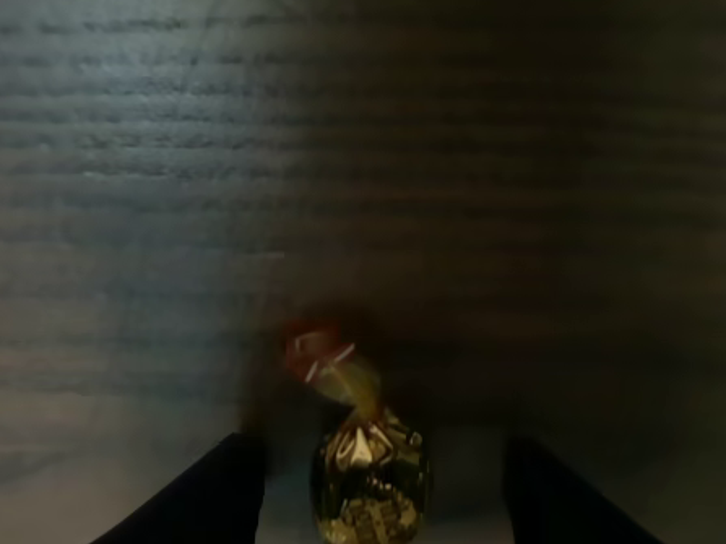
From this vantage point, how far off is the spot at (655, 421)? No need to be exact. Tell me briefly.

About 9 centimetres from the camera.

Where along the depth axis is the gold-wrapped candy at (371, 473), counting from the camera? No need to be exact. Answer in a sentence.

I'd say 8 centimetres.

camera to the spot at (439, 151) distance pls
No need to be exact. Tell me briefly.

About 8 centimetres from the camera.

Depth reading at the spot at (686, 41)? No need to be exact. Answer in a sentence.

I'd say 7 centimetres.

